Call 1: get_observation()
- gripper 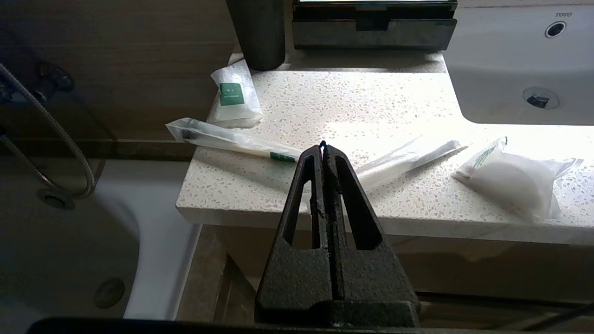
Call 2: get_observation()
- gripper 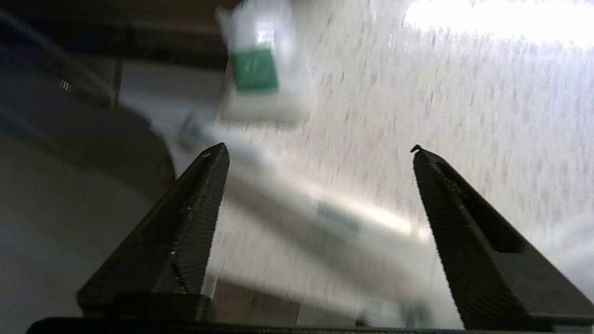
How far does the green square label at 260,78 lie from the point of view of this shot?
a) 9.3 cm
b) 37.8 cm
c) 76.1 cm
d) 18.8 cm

d

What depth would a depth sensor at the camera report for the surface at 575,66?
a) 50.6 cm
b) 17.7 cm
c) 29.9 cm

b

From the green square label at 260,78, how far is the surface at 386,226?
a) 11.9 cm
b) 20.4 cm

a

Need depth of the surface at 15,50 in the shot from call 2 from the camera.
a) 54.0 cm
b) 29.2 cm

a

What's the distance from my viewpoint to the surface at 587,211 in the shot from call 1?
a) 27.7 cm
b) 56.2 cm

a

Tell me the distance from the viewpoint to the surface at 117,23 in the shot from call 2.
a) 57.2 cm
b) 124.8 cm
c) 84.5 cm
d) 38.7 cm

a

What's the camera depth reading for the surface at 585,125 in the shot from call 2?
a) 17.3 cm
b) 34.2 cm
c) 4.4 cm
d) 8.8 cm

a

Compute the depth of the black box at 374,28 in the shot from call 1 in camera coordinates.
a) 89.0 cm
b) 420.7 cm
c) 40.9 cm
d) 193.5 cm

c

